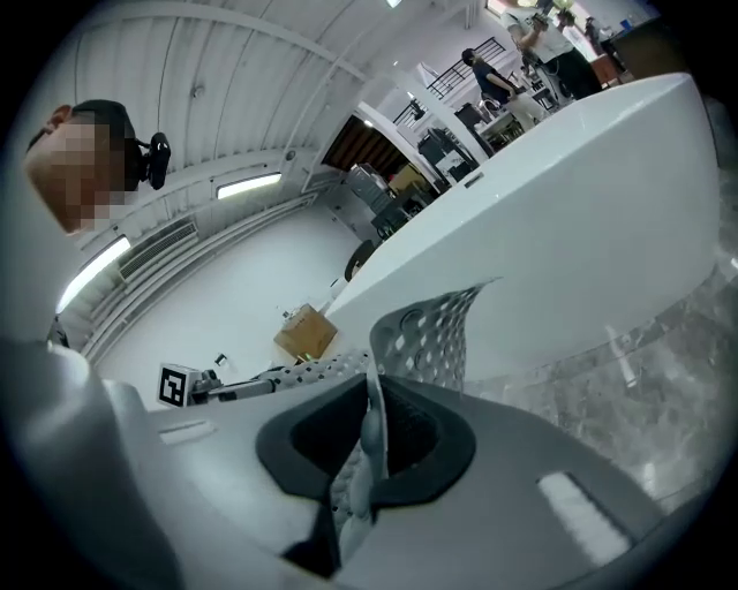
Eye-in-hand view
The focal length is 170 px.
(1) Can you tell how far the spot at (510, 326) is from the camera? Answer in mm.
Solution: That's 390 mm.
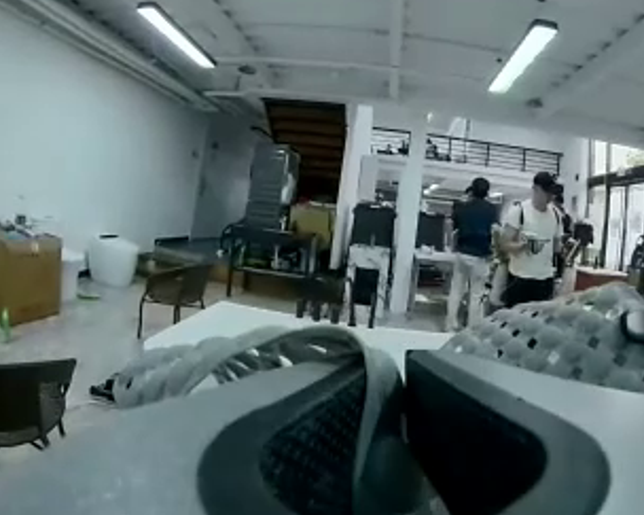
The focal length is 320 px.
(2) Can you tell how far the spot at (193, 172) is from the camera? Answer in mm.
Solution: That's 5344 mm.
